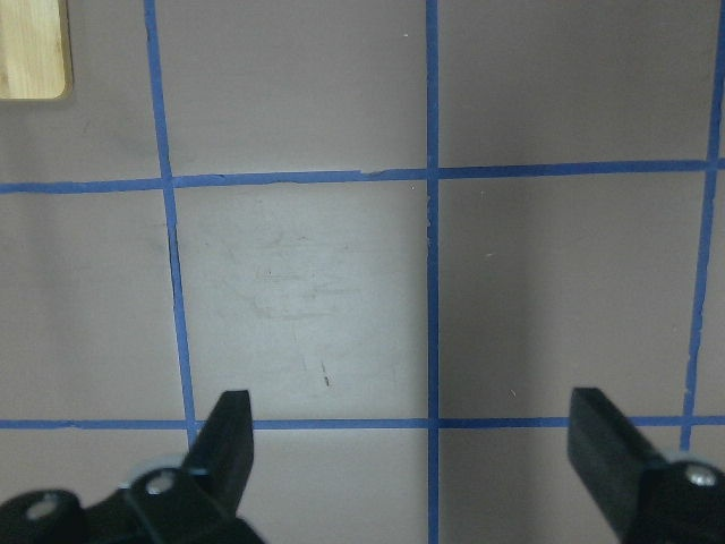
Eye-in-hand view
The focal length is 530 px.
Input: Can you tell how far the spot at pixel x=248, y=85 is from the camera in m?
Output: Its depth is about 0.456m.
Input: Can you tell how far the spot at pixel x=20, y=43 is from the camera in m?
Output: Its depth is about 0.451m.
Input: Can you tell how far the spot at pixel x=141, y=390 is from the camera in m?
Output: Its depth is about 0.515m.
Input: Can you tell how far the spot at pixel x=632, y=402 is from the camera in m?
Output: Its depth is about 0.496m.
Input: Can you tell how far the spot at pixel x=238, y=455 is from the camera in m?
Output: Its depth is about 0.129m.
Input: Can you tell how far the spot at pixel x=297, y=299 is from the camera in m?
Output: Its depth is about 0.491m.
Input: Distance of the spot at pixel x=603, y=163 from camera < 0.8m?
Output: yes
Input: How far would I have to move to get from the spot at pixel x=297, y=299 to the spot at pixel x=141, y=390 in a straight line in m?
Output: approx 0.181m
